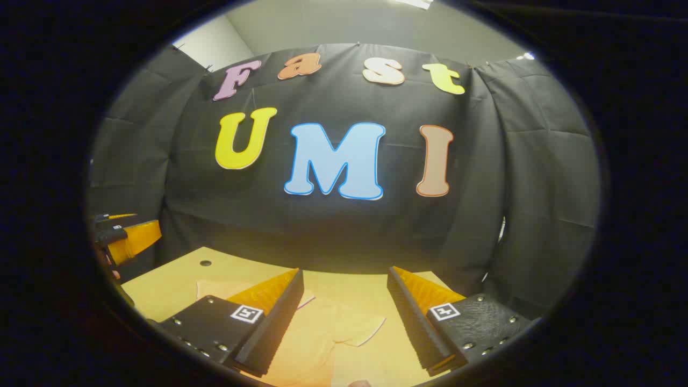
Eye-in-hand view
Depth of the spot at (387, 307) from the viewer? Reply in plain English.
Looking through the camera, the spot at (387, 307) is about 41.6cm away.
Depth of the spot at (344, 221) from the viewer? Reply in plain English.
Looking through the camera, the spot at (344, 221) is about 59.9cm away.
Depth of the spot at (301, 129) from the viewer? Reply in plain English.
Looking through the camera, the spot at (301, 129) is about 57.5cm away.
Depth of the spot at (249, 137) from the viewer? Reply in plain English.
Looking through the camera, the spot at (249, 137) is about 58.8cm away.
